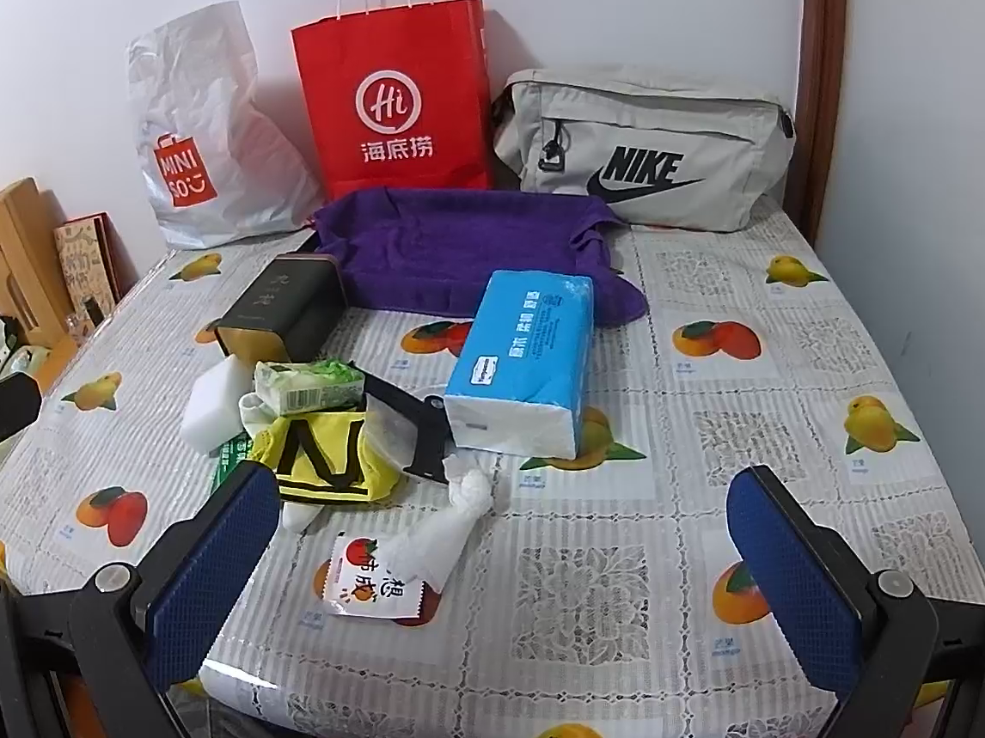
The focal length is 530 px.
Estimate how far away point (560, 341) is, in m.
0.381
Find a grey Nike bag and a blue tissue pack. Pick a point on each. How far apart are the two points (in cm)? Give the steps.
Grey Nike bag: at (676, 150), depth ≈ 58.0 cm
Blue tissue pack: at (514, 395), depth ≈ 34.5 cm
Gap across the image ≈ 31.5 cm
Depth gap = 58.0 - 34.5 = 23.5 cm
Total distance = sqrt(gap across the image^2 + depth gap^2) = sqrt(31.5^2 + 23.5^2) = 39.3 cm
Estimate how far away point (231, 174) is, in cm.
59.1
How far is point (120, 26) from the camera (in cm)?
62.5
